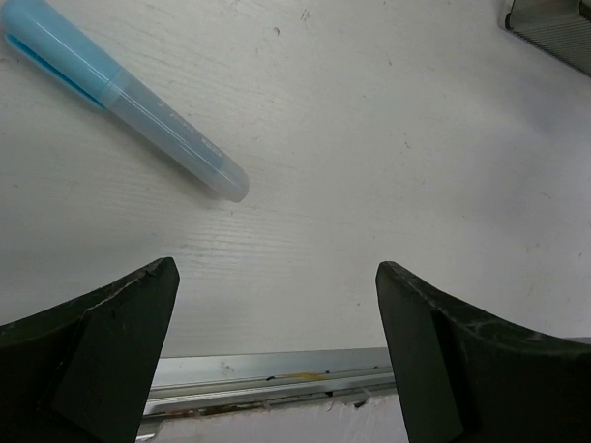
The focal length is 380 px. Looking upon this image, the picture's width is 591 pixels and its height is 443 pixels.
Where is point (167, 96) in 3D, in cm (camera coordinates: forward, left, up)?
(18.2, 6.2, 6.1)

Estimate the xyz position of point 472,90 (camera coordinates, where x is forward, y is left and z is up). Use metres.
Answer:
(0.287, -0.133, 0.099)

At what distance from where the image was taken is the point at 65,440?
79mm

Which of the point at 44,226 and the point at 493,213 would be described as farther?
the point at 493,213

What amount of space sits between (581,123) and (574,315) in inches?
9.55

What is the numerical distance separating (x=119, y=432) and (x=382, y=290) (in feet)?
0.31

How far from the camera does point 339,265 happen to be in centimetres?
26.1

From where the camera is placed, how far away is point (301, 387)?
10.99 inches

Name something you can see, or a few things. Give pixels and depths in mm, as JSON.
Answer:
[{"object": "pale blue highlighter", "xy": [122, 91], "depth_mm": 156}, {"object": "metal rail", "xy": [277, 381], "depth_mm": 267}]

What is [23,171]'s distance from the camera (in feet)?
0.52

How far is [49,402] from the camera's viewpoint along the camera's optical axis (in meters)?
0.07

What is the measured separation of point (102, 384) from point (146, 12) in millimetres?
157

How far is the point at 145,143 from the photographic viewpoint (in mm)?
182

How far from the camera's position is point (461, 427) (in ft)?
0.25

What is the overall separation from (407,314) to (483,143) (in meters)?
0.25

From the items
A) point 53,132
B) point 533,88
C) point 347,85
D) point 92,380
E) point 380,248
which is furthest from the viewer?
point 533,88

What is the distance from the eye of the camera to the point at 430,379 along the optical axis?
0.09m

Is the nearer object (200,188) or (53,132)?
(53,132)
